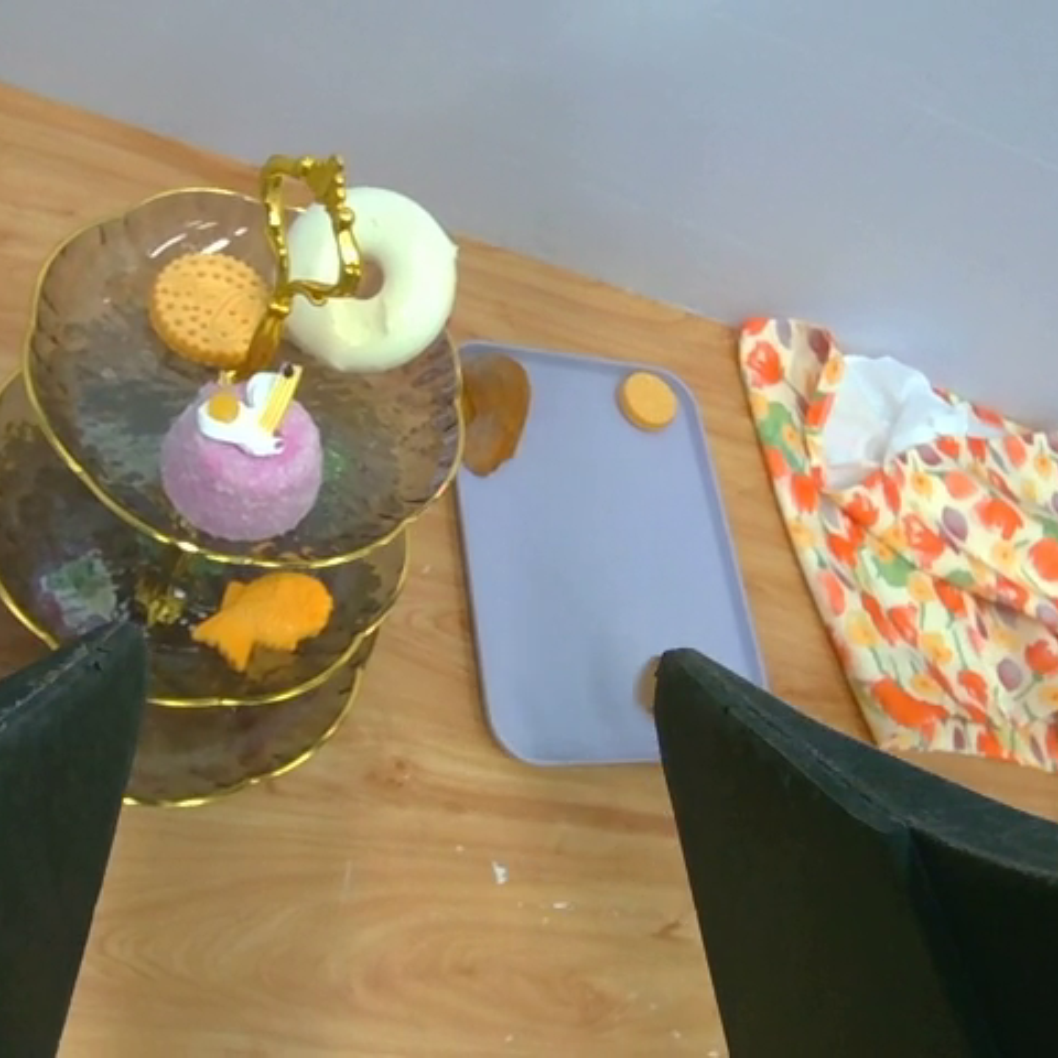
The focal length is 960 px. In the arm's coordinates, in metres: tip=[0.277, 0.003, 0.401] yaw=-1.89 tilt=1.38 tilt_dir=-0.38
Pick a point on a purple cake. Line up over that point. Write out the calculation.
Purple cake: at (239, 490)
Going straight down, the gripper lands at: (137, 921)
Gap right in the picture ≈ -0.010 m (measured parallel to the ground, though from here the point appears right of the landing spot)
Gap up in the picture ≈ 0.106 m
Picture right, in the arm's axes = (cos(yaw), sin(yaw)) = (cos(-1.89), sin(-1.89)) = (-0.314, -0.949)
Picture up, in the arm's axes = (-sin(yaw), cos(yaw)) = (0.949, -0.314)
Move = gap right × picture right + gap up × picture up = -0.010 × (-0.314, -0.949) + 0.106 × (0.949, -0.314) = (0.104, -0.024) m
Target = tip + move = (0.277, 0.003) + (0.104, -0.024) = (0.381, -0.021) m
Distance to move = √(0.104² + (-0.024)²) = 0.107 m
Lined up already (within 0.02 m)? 0.107 ≥ 0.02, so no
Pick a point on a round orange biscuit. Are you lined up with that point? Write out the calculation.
Round orange biscuit: at (208, 307)
Going straight down, the gripper lands at: (137, 921)
Gap right in the picture ≈ -0.028 m (measured parallel to the ground, though from here the point appears right of the landing spot)
Gap up in the picture ≈ 0.183 m
Picture right, in the arm's axes = (cos(yaw), sin(yaw)) = (cos(-1.89), sin(-1.89)) = (-0.314, -0.949)
Picture up, in the arm's axes = (-sin(yaw), cos(yaw)) = (0.949, -0.314)
Move = gap right × picture right + gap up × picture up = -0.028 × (-0.314, -0.949) + 0.183 × (0.949, -0.314) = (0.182, -0.031) m
Target = tip + move = (0.277, 0.003) + (0.182, -0.031) = (0.459, -0.028) m
Distance to move = √(0.182² + (-0.031)²) = 0.185 m
Lined up (within 0.02 m)? 0.185 ≥ 0.02, so no
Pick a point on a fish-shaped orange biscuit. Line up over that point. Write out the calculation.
Fish-shaped orange biscuit: at (278, 607)
Going straight down, the gripper lands at: (137, 921)
Gap right in the picture ≈ 0.031 m
Gap up in the picture ≈ 0.121 m
Picture right, in the arm's axes = (cos(yaw), sin(yaw)) = (cos(-1.89), sin(-1.89)) = (-0.314, -0.949)
Picture up, in the arm's axes = (-sin(yaw), cos(yaw)) = (0.949, -0.314)
Move = gap right × picture right + gap up × picture up = 0.031 × (-0.314, -0.949) + 0.121 × (0.949, -0.314) = (0.105, -0.067) m
Target = tip + move = (0.277, 0.003) + (0.105, -0.067) = (0.382, -0.064) m
Distance to move = √(0.105² + (-0.067)²) = 0.125 m
Lined up already (within 0.02 m)? 0.125 ≥ 0.02, so no
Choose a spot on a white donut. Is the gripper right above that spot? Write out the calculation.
White donut: at (355, 331)
Going straight down, the gripper lands at: (137, 921)
Gap right in the picture ≈ 0.025 m
Gap up in the picture ≈ 0.180 m
Picture right, in the arm's axes = (cos(yaw), sin(yaw)) = (cos(-1.89), sin(-1.89)) = (-0.314, -0.949)
Picture up, in the arm's axes = (-sin(yaw), cos(yaw)) = (0.949, -0.314)
Move = gap right × picture right + gap up × picture up = 0.025 × (-0.314, -0.949) + 0.180 × (0.949, -0.314) = (0.163, -0.080) m
Target = tip + move = (0.277, 0.003) + (0.163, -0.080) = (0.440, -0.077) m
Distance to move = √(0.163² + (-0.080)²) = 0.182 m
Lined up (within 0.02 m)? 0.182 ≥ 0.02, so no
